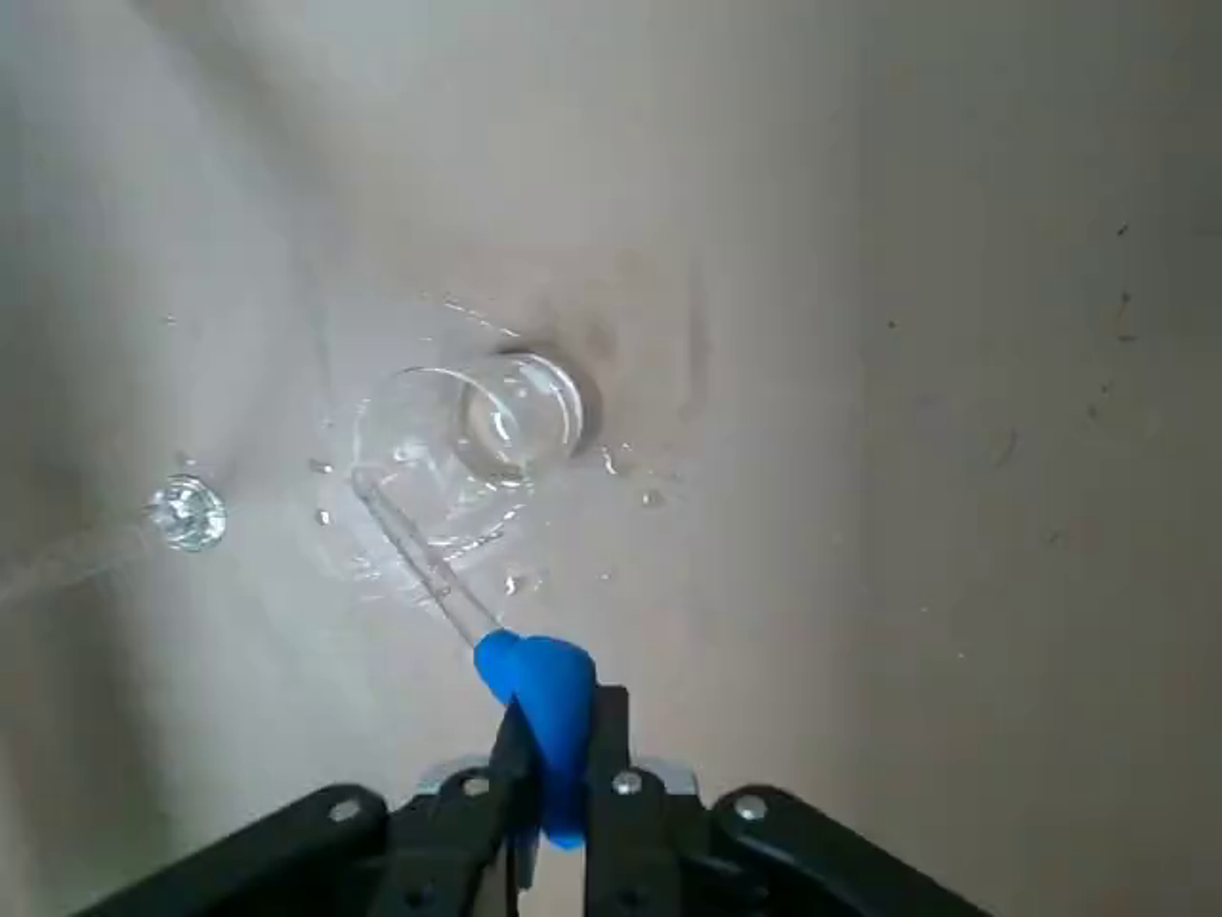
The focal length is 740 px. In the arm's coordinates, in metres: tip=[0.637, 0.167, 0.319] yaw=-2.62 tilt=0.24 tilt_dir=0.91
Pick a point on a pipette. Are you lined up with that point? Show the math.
Pipette: pixel (430, 570)
Spot straight below the gripper: (713, 447)
Offset right in the image ≈ -0.197 m
Offset up in the image ≈ -0.096 m
Image right, in the arm's axes = (cos(yaw), sin(yaw)) = (cos(-2.62), sin(-2.62)) = (-0.867, -0.498)
Image up, in the arm's axes = (-sin(yaw), cos(yaw)) = (0.498, -0.867)
Move = offset right * image right + offset up * image up = -0.197 * (-0.867, -0.498) + (-0.096) * (0.498, -0.867) = (0.123, 0.181) m
New position = tip + move = (0.637, 0.167) + (0.123, 0.181) = (0.760, 0.348) m
Length of the move = sqrt(0.123^2 + 0.181^2) = 0.219 m
Lined up (within 0.02 m)? 0.219 >= 0.02, so no
